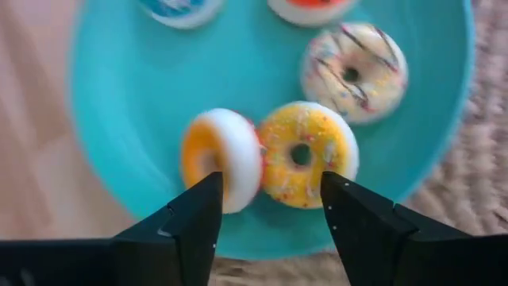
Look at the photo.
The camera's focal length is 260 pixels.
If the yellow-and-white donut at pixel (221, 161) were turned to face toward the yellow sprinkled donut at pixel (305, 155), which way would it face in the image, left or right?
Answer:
right
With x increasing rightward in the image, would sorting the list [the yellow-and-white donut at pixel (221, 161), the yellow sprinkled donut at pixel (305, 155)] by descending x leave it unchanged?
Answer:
no
